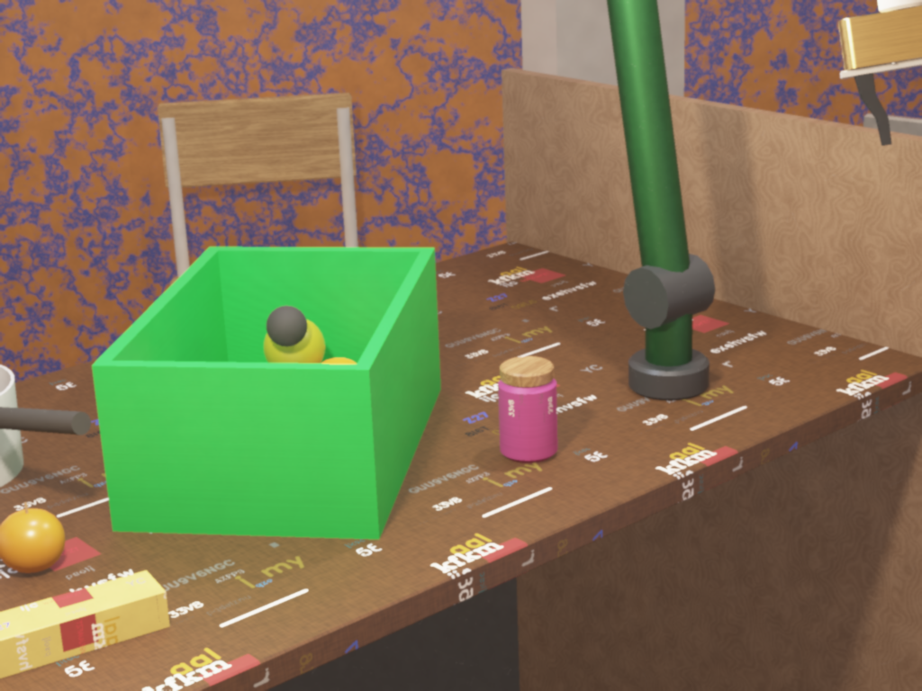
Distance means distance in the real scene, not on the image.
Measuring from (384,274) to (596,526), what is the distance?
1.387ft

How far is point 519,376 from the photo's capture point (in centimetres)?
161.4

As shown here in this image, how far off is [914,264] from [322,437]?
30.84 inches

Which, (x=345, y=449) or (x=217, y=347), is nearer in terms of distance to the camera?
(x=345, y=449)

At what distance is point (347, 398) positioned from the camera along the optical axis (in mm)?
1456

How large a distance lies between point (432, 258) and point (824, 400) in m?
0.461

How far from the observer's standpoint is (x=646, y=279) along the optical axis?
1.764 m

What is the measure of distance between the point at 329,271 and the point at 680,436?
1.423ft

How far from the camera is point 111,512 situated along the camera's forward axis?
1532 mm

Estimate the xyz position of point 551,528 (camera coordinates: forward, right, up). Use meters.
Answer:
(1.509, 0.085, -0.172)

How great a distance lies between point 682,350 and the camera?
179.4 cm

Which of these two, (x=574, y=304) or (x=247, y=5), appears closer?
(x=574, y=304)

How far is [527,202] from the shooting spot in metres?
2.361

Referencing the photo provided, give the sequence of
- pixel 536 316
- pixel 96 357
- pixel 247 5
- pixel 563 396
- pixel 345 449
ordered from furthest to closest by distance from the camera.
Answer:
1. pixel 96 357
2. pixel 247 5
3. pixel 536 316
4. pixel 563 396
5. pixel 345 449

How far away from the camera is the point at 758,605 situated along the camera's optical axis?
7.231 ft

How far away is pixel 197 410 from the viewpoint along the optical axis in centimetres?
148.1

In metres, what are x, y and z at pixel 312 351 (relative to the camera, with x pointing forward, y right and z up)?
(1.739, -0.160, -0.006)
